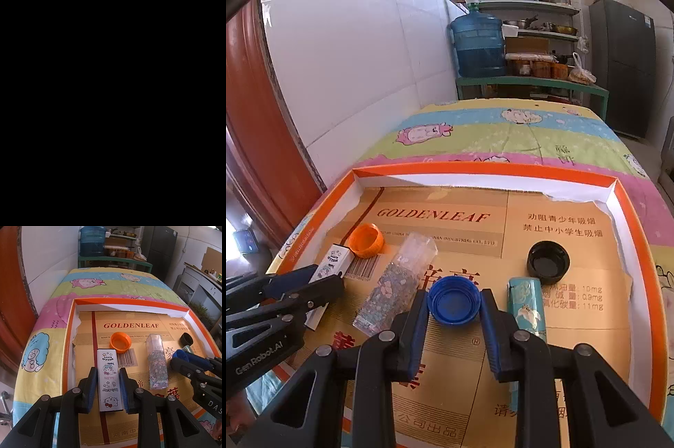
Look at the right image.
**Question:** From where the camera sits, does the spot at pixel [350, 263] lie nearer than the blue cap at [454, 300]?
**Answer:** no

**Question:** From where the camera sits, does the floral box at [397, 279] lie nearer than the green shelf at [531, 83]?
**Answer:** yes

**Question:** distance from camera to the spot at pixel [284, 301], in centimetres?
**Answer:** 9.4 cm

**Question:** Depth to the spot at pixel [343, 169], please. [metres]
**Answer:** 0.335 m

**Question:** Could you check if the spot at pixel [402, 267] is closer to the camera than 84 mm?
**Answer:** no

